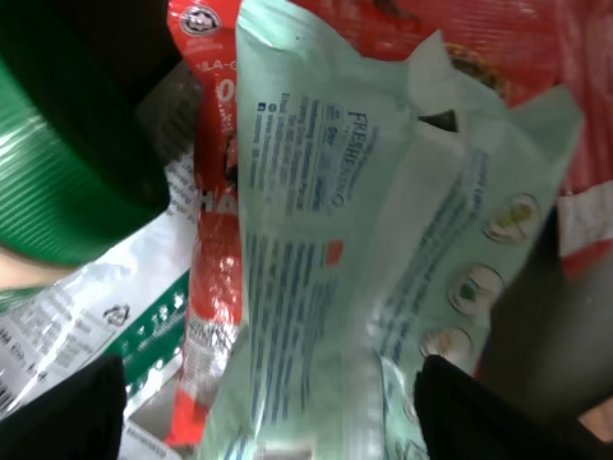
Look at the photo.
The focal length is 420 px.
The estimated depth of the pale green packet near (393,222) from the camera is nine centimetres.
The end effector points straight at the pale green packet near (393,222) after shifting three centimetres right and three centimetres up.
